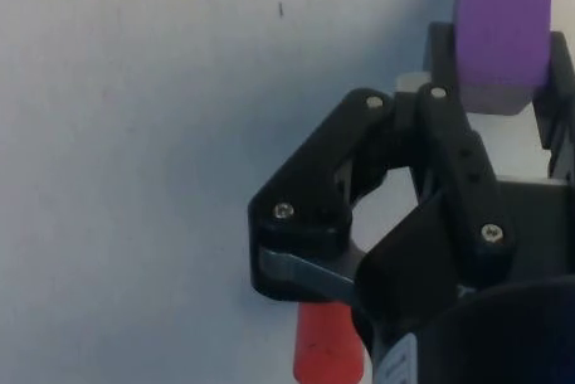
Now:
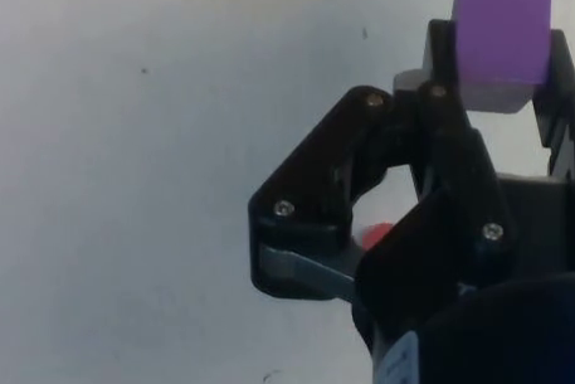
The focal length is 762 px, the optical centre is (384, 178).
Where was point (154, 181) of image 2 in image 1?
[17, 215]
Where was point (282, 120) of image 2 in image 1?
[175, 130]
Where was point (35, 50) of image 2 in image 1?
out of view
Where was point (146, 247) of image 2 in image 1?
[22, 293]
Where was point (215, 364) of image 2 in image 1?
out of view
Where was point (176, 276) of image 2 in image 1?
[66, 324]
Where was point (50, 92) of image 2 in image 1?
out of view
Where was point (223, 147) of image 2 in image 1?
[102, 169]
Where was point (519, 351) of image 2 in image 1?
on the gripper
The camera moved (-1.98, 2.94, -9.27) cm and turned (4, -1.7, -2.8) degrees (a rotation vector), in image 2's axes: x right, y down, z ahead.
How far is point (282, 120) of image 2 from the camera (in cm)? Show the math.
Same point in image 1: (175, 130)
Lens distortion: small
Without the rotation = (175, 130) rotated by (-4, 1.7, 2.8) degrees = (201, 174)
Shift in x = 201 - 282 = -81 px
Pixels from centre = 201 - 384 = -183 px
Depth = (focal length · move right - pixels from centre · move ahead) / shift = (762 · (-1.98) - (-183) · (-9.27)) / (-81) = (-1508.76 - 1696.41) / (-81) = -3205.17 / (-81) = 39.6 cm
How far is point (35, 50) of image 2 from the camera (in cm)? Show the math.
Same point in image 1: out of view, so can't triangulate
Depth ≈ 38.2 cm
